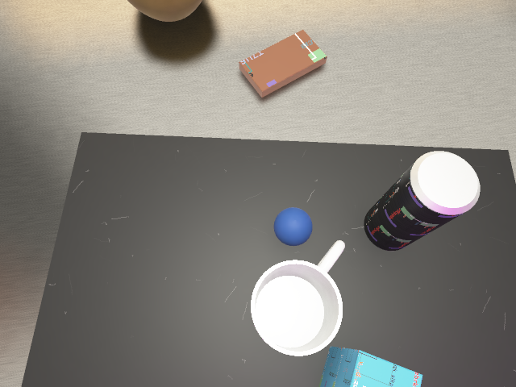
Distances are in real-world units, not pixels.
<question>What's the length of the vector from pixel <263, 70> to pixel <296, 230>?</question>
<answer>around 22 cm</answer>
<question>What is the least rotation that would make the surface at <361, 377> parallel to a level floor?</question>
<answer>around 0°</answer>
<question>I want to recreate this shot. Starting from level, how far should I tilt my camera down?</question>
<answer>around 69°</answer>
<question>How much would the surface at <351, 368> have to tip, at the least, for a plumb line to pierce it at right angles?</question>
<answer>around 89°</answer>
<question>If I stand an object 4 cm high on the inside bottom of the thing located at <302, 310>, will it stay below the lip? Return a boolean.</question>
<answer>true</answer>
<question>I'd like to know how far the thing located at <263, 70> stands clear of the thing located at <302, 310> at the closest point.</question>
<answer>around 21 cm</answer>
